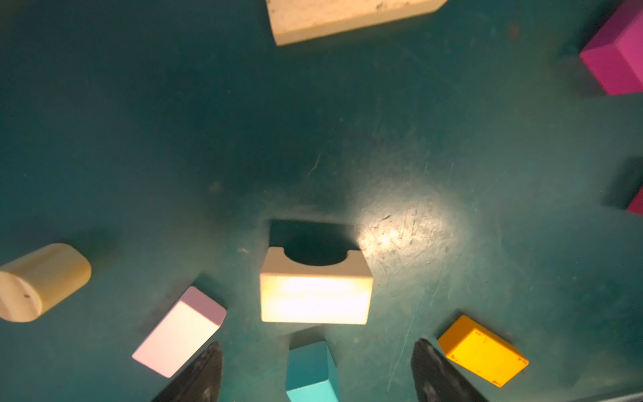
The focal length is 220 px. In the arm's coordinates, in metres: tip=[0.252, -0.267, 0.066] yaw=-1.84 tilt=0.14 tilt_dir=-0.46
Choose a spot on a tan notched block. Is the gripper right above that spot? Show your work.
Tan notched block: pixel (306, 293)
Going straight down, the gripper lands at: (313, 303)
Offset right in the image ≈ -0.004 m
Offset up in the image ≈ 0.006 m
Image right, in the arm's axes = (cos(yaw), sin(yaw)) = (cos(-1.84), sin(-1.84)) = (-0.266, -0.964)
Image up, in the arm's axes = (-sin(yaw), cos(yaw)) = (0.964, -0.266)
Move = offset right × image right + offset up × image up = -0.004 × (-0.266, -0.964) + 0.006 × (0.964, -0.266) = (0.007, 0.002) m
Target = tip + move = (0.252, -0.267) + (0.007, 0.002) = (0.259, -0.265) m
Length of the move = √(0.007² + 0.002²) = 0.007 m
Lined up (within 0.02 m)? 0.007 < 0.02, so yes
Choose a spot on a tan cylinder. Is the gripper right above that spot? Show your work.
Tan cylinder: pixel (54, 263)
Going straight down, the gripper lands at: (313, 303)
Offset right in the image ≈ -0.146 m
Offset up in the image ≈ 0.018 m
Image right, in the arm's axes = (cos(yaw), sin(yaw)) = (cos(-1.84), sin(-1.84)) = (-0.266, -0.964)
Image up, in the arm's axes = (-sin(yaw), cos(yaw)) = (0.964, -0.266)
Move = offset right × image right + offset up × image up = -0.146 × (-0.266, -0.964) + 0.018 × (0.964, -0.266) = (0.056, 0.136) m
Target = tip + move = (0.252, -0.267) + (0.056, 0.136) = (0.308, -0.131) m
Length of the move = √(0.056² + 0.136²) = 0.147 m
Lined up (within 0.02 m)? 0.147 ≥ 0.02, so no
